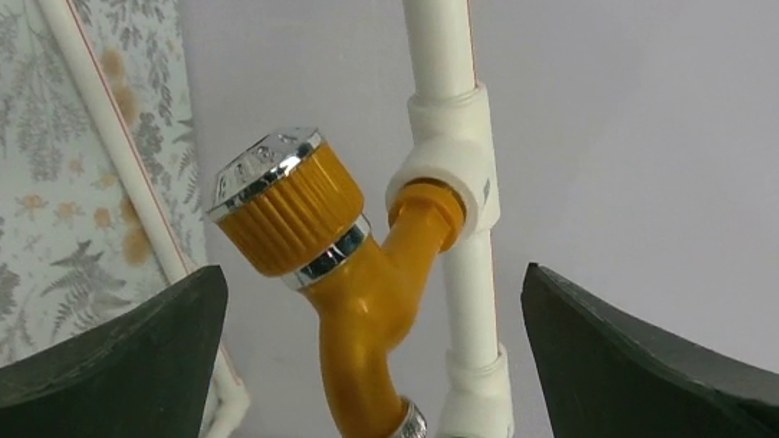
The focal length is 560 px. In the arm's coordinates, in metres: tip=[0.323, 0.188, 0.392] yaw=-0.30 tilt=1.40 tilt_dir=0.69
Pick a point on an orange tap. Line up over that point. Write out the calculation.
Orange tap: at (289, 208)
Where the gripper would land: (319, 273)
Gap right in the picture: about -0.008 m
Gap up in the picture: about 0.017 m
Picture right, in the arm's axes = (cos(yaw), sin(yaw)) = (cos(-0.30), sin(-0.30)) = (0.955, -0.296)
Picture up, in the arm's axes = (-sin(yaw), cos(yaw)) = (0.296, 0.955)
Move = gap right * picture right + gap up * picture up = -0.008 * (0.955, -0.296) + 0.017 * (0.296, 0.955) = (-0.003, 0.019) m
Goal = tip + move = (0.323, 0.188) + (-0.003, 0.019) = (0.320, 0.207) m
Length of the move = sqrt((-0.003)^2 + 0.019^2) = 0.019 m
Already lined up (within 0.02 m)? 0.019 < 0.02, so yes
